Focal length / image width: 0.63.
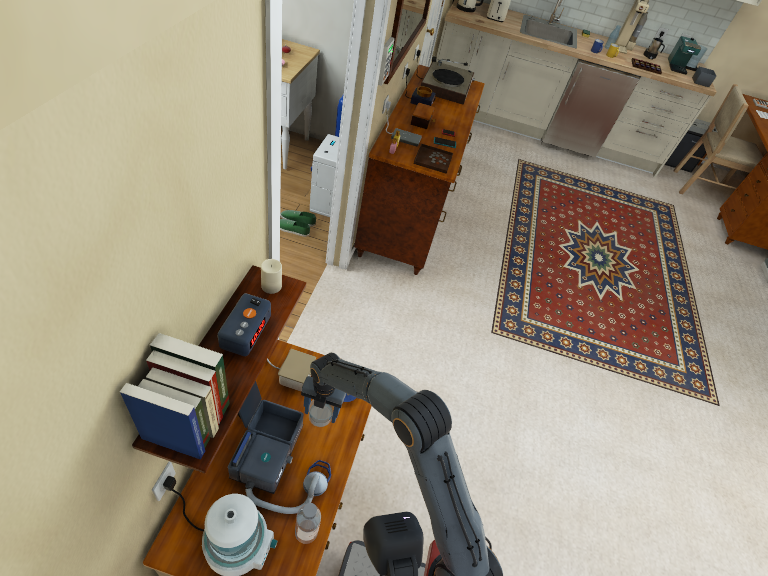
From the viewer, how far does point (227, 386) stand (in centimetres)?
124.7

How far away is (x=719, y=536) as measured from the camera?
2.56 meters

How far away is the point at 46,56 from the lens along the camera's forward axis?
0.59 meters

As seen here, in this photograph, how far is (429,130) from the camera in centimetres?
309.6

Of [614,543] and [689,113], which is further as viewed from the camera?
[689,113]

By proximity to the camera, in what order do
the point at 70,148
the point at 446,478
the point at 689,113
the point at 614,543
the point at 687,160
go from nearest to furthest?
the point at 70,148
the point at 446,478
the point at 614,543
the point at 689,113
the point at 687,160

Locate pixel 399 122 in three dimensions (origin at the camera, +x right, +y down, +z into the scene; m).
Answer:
(0.097, -1.040, 3.101)

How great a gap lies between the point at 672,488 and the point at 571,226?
214.8cm

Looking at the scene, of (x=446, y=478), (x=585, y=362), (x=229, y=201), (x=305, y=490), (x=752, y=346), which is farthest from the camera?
(x=752, y=346)

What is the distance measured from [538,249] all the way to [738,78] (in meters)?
2.80

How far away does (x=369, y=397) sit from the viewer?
1.14 meters

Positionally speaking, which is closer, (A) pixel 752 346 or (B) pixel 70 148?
(B) pixel 70 148

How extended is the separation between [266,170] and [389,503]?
5.702 feet

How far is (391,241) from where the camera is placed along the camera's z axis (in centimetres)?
325.9

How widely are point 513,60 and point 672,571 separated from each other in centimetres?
403.0

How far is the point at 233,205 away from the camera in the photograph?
4.115 ft

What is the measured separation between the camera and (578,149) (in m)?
4.85

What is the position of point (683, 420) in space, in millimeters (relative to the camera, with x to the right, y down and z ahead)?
(1824, 807, 3004)

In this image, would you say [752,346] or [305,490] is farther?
[752,346]

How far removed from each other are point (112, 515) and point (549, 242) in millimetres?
3517

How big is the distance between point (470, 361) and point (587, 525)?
3.440ft

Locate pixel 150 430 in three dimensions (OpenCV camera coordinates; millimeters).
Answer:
(-508, 310, 1072)

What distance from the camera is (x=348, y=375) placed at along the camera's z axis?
48.67 inches
